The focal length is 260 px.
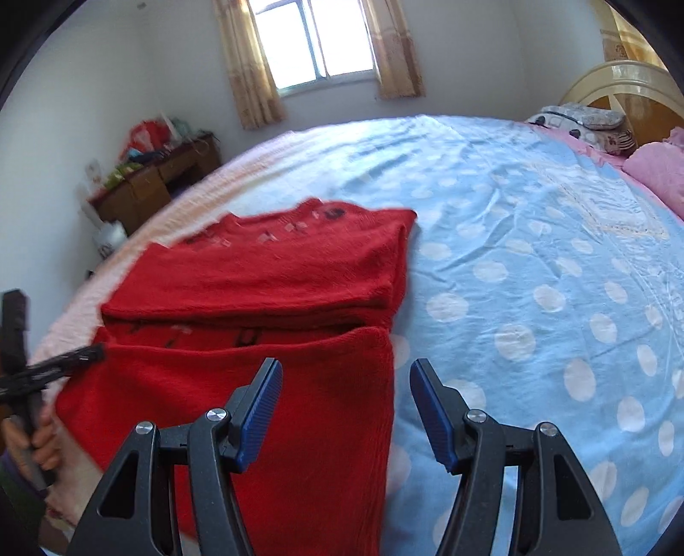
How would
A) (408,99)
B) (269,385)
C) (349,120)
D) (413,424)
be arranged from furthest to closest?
1. (349,120)
2. (408,99)
3. (413,424)
4. (269,385)

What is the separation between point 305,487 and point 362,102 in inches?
87.99

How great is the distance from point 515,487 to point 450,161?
49.7 cm

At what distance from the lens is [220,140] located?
1.928 metres

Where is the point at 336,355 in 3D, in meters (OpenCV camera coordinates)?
(-0.005, 0.033, 0.142)

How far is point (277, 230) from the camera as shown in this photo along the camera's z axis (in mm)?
310

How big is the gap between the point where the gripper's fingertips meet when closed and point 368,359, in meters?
0.013

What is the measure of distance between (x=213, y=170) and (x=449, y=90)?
2.080 m

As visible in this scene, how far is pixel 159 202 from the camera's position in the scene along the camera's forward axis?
4.621 feet

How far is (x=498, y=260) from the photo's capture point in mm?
203

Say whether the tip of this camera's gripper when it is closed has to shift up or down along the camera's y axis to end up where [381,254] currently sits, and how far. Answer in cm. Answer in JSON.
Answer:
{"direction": "up", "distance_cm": 6.6}

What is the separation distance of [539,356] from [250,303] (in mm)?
204

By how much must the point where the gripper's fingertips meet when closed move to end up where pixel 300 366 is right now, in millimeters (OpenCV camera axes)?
(-26, 4, 16)

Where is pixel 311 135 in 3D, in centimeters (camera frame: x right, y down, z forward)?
(-14.5, -68.2, 98.0)

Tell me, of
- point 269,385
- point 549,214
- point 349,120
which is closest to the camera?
point 269,385

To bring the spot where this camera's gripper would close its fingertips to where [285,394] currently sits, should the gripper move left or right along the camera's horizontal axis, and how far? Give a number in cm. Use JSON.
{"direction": "left", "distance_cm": 3.4}

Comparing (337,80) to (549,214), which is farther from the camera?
(337,80)

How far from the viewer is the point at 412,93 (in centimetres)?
144.8

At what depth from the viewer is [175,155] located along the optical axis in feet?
4.885

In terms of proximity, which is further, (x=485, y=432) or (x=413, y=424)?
(x=413, y=424)

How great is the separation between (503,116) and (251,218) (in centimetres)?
216.9

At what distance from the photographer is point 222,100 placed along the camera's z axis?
1.654 meters

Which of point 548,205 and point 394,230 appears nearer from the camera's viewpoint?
point 394,230

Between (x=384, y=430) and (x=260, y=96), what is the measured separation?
2.320 meters

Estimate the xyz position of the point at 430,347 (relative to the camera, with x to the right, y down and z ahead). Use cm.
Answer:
(5.3, 3.3, 15.7)

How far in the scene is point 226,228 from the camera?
0.362 metres

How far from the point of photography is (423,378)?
0.336 ft
